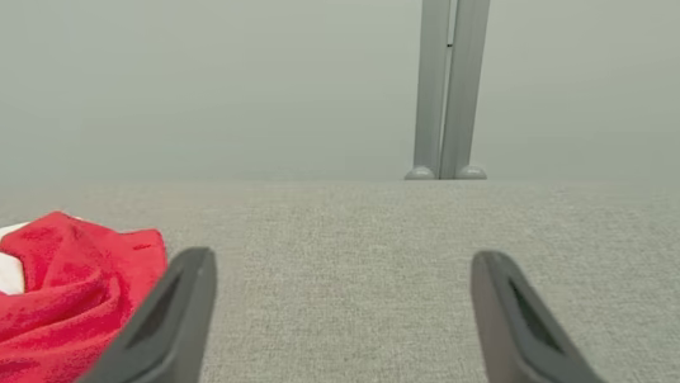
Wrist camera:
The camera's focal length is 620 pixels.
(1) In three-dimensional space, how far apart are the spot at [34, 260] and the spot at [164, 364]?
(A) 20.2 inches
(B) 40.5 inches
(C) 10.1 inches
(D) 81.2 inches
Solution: C
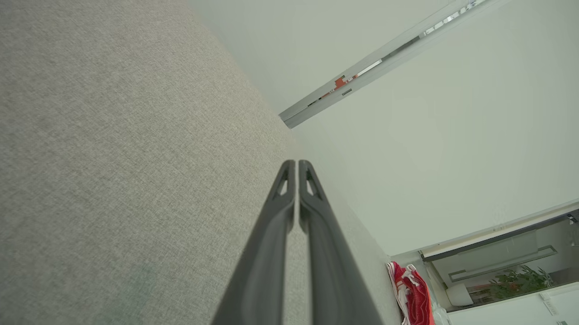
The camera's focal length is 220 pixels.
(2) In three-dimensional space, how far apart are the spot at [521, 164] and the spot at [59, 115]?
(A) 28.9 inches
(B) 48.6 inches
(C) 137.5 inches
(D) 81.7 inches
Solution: B
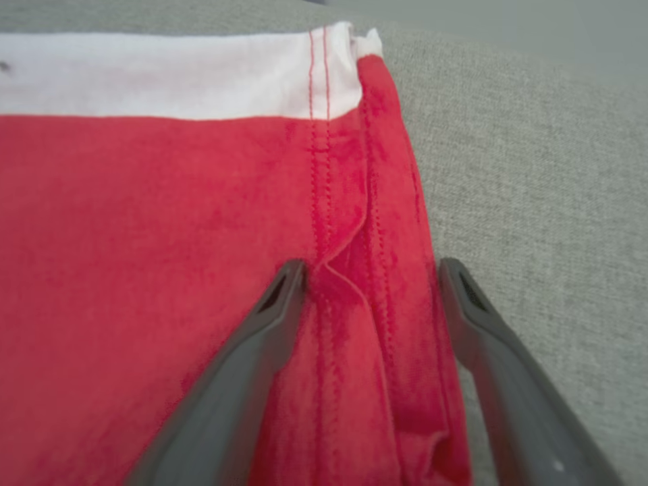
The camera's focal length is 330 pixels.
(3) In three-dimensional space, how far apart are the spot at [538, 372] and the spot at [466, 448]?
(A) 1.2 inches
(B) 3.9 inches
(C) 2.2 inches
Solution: A
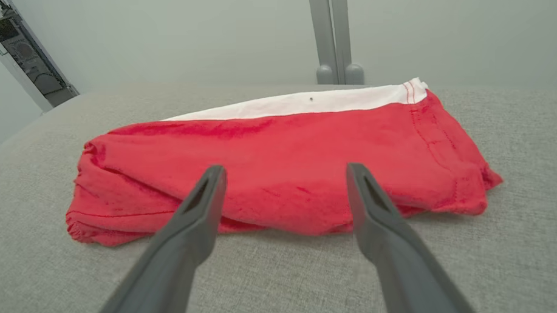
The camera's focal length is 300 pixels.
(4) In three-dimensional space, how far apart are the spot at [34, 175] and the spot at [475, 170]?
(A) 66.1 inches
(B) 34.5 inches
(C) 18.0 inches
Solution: C
